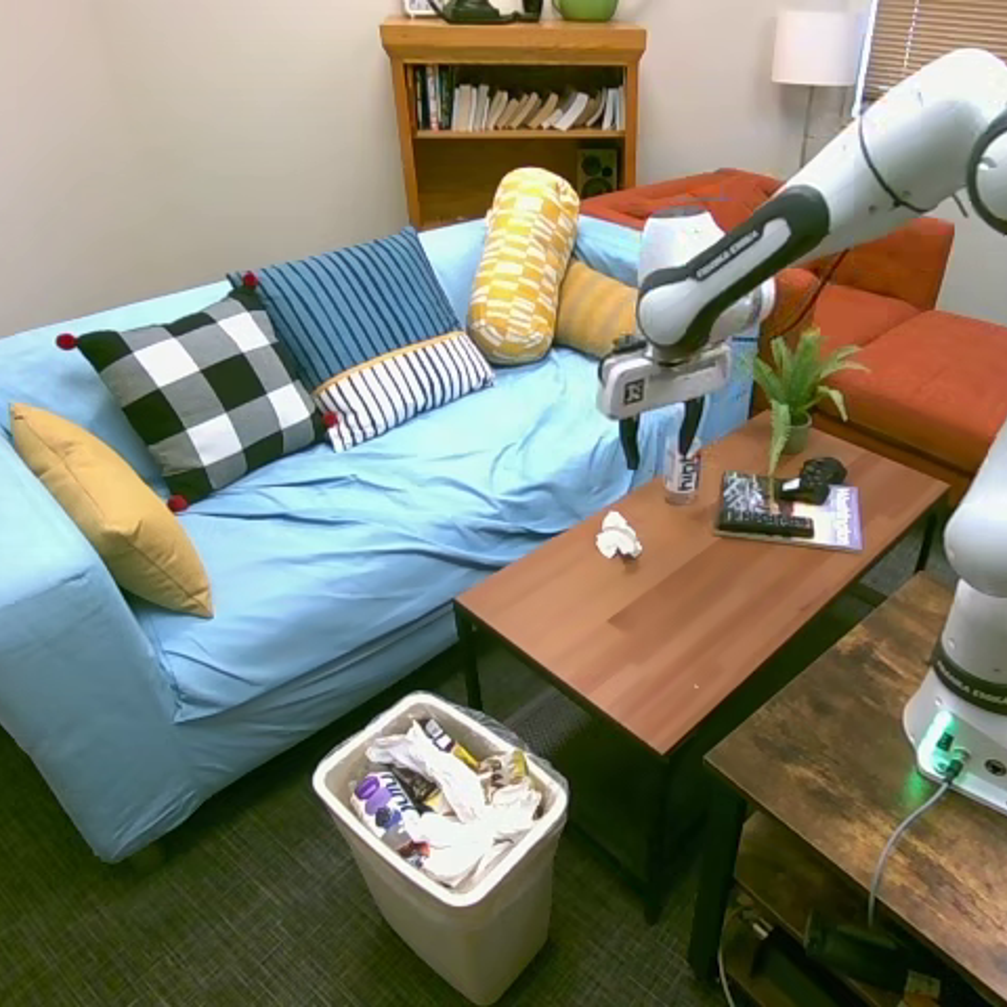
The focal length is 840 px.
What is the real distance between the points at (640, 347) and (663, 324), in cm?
16.0
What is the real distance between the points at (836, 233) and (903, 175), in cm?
7.7
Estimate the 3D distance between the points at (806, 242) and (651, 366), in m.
0.319
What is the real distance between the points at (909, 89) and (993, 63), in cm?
6.5
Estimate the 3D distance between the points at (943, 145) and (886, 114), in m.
0.059
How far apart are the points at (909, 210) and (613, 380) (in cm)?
40.6
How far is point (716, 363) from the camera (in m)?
1.127
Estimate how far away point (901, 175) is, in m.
0.727
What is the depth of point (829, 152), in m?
0.771
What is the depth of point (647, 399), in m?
1.087
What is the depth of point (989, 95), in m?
0.670
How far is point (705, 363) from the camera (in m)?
1.120
